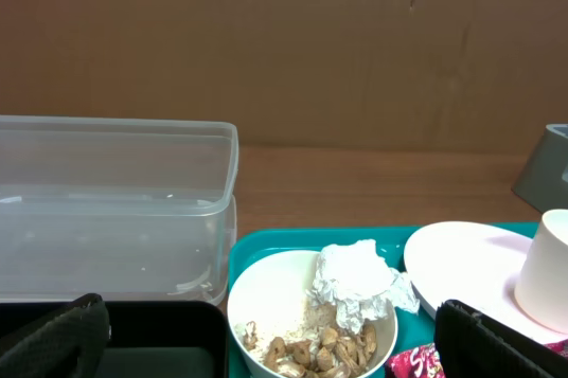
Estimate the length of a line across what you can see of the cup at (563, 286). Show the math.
Physical size ~ 10.5 cm
Opposite edges: (563, 210), (563, 333)
Size in the image = 333 - 210 = 123 px
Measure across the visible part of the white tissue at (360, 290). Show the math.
Physical size ~ 5.7 cm
Opposite edges: (345, 246), (371, 319)
Size in the image = sqrt((371 - 345)**2 + (319 - 246)**2) = 77 px
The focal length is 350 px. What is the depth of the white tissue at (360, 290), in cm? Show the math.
Depth = focal length * physical size / size in the image = 350 * 5.7 / 77 = 25.9 cm
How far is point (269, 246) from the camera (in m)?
0.368
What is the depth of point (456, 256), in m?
0.367
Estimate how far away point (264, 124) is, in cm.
60.5
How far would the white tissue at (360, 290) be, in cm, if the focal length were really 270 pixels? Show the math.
Depth = focal length * physical size / size in the image = 270 * 5.7 / 77 = 20.0 cm
